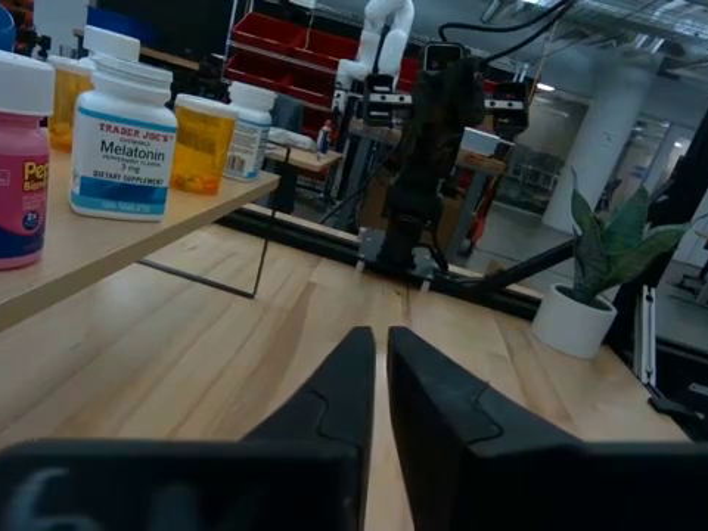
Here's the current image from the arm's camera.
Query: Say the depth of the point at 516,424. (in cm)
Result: 6.4 centimetres.
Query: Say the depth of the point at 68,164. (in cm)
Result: 32.4 centimetres.
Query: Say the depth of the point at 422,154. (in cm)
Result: 63.6 centimetres.
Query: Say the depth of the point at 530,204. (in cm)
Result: 485.4 centimetres.
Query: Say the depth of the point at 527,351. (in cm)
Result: 63.8 centimetres.
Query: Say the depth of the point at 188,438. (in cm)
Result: 32.2 centimetres.
